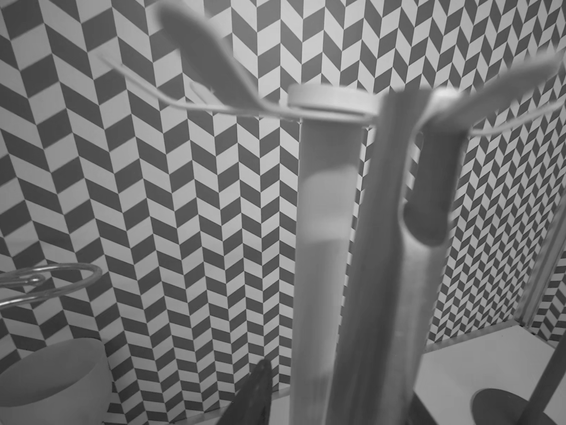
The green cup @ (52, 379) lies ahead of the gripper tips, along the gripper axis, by 10.8 cm.
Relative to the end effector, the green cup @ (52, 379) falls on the left.
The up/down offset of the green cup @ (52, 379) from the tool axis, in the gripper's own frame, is 18.4 cm down.
